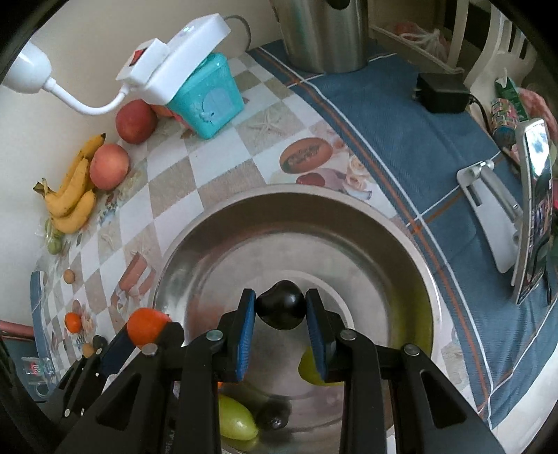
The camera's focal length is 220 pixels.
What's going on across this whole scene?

A gripper with black fingers is holding a dark, glossy object over a wide metal bowl that has a few fruit-like items in it. Around the bowl are bananas, reddish round fruits, a teal container and a white lamp-like fixture on a checked, fruit-patterned cloth. To the right are a blue area with striped edging, a metal stand-like object and a black box with a cable.

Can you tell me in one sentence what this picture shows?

A black gripper holds a dark, shiny, rounded object above a large metal bowl on a cluttered table covered with patterned cloth.

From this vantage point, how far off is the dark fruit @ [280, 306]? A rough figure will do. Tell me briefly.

Depth: 109 mm.

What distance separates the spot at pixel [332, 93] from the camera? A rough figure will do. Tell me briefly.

Approximately 209 mm.

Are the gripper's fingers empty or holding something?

Holding something

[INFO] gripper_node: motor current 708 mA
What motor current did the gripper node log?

708 mA

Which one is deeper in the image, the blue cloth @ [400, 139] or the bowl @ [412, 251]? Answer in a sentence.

I'd go with the blue cloth.

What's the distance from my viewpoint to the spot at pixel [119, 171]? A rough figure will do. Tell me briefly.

Close to 241 mm.

